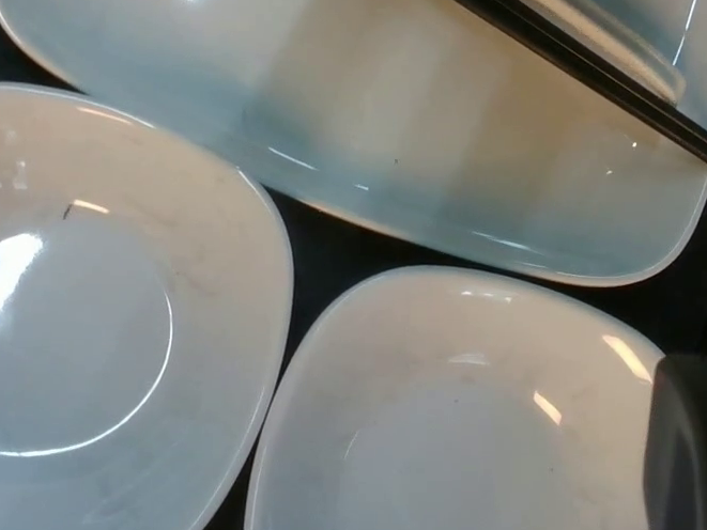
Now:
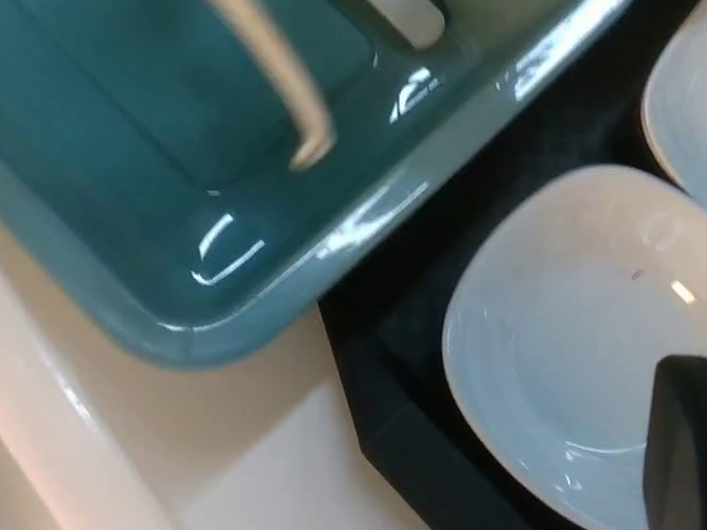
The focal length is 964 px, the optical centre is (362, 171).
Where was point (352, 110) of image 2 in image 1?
out of view
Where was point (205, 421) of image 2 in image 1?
out of view
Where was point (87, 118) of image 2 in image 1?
out of view
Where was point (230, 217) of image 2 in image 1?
out of view
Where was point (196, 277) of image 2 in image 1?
out of view
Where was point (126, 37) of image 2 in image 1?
out of view
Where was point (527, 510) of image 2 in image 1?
out of view
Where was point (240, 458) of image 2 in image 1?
out of view
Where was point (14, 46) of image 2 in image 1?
out of view
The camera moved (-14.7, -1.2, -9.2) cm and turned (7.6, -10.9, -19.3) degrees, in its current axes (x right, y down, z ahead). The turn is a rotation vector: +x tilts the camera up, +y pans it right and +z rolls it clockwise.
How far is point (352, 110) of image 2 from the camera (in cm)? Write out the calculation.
In image 1: out of view, so can't triangulate
Depth ≈ 39.5 cm
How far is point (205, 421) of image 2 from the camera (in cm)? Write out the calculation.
In image 1: out of view, so can't triangulate
Depth ≈ 34.9 cm
